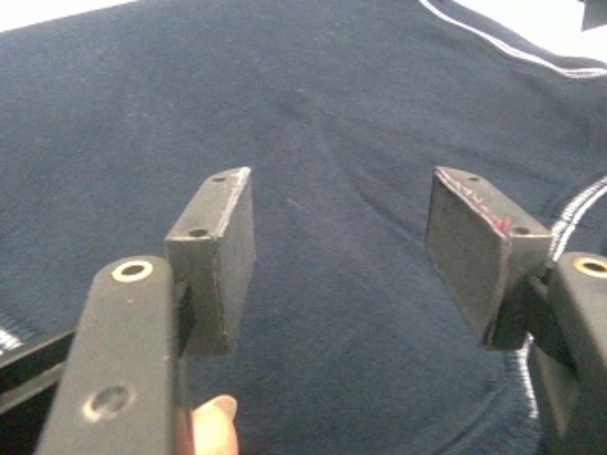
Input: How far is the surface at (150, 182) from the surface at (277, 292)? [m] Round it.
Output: 0.08 m
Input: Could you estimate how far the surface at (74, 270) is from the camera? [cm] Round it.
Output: 16 cm
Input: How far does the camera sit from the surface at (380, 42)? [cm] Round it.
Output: 30 cm
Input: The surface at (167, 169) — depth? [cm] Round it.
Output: 20 cm
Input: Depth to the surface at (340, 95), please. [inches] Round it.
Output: 10 in
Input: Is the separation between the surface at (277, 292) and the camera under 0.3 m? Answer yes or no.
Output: Yes
